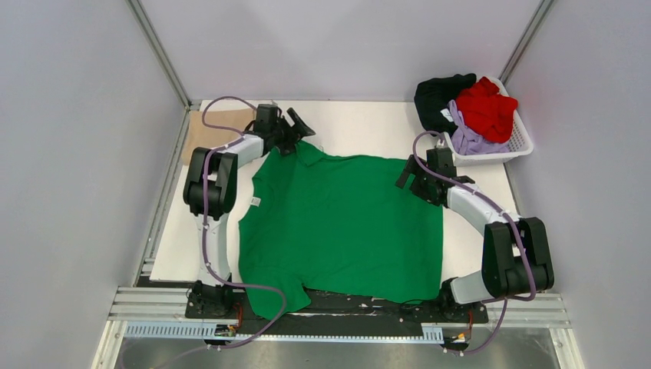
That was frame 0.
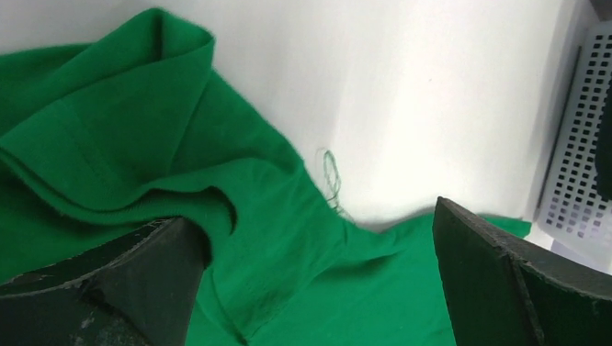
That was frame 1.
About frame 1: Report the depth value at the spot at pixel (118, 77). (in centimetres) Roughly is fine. The spot at pixel (118, 77) appears at a camera distance of 13 cm.
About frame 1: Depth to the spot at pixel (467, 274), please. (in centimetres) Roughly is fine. The distance from the camera to the spot at pixel (467, 274) is 11 cm.
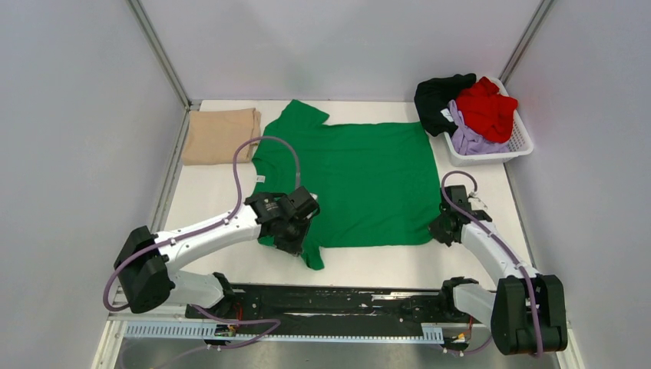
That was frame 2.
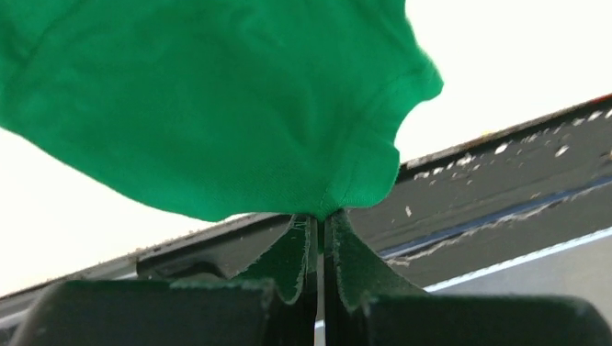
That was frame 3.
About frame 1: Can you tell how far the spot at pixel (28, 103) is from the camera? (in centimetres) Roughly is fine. The z-distance from the camera to the spot at pixel (28, 103) is 12 cm.
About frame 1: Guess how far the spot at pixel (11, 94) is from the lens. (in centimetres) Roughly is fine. Seen from the camera, the spot at pixel (11, 94) lies at a depth of 12 cm.
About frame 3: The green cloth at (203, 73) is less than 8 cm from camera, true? No.
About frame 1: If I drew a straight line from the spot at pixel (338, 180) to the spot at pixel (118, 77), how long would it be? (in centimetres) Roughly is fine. Straight-line distance, the spot at pixel (338, 180) to the spot at pixel (118, 77): 13 cm.
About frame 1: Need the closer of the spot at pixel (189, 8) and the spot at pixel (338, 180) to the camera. Between the spot at pixel (338, 180) and the spot at pixel (189, 8), the nearer to the camera turns out to be the spot at pixel (189, 8).
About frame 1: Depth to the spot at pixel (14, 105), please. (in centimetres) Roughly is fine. The z-distance from the camera to the spot at pixel (14, 105) is 12 cm.
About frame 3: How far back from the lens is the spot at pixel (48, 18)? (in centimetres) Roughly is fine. Measured from the camera, the spot at pixel (48, 18) is 17 cm away.
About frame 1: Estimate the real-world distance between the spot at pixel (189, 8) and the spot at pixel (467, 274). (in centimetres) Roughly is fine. The distance from the spot at pixel (189, 8) to the spot at pixel (467, 274) is 13 cm.
